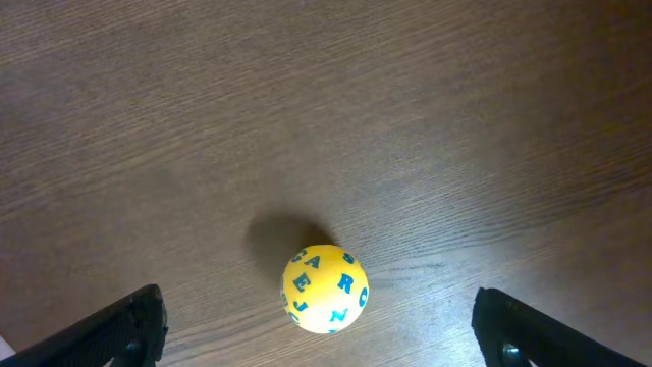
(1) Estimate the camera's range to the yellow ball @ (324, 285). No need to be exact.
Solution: 227 millimetres
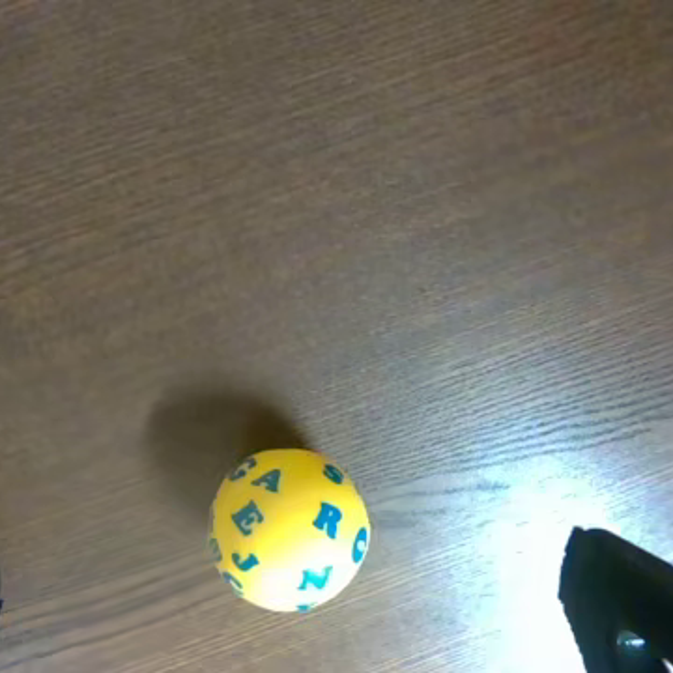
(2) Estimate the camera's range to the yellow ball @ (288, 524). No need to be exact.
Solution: 227 millimetres
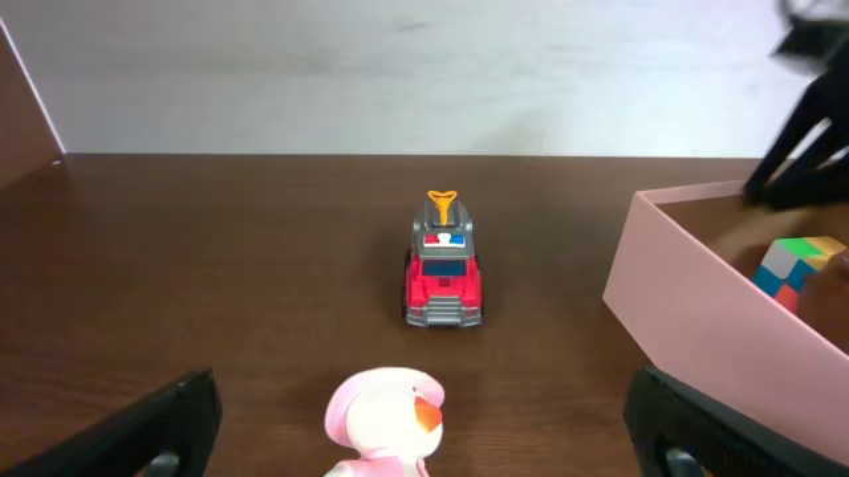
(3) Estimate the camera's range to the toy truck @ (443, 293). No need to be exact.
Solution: 324 millimetres
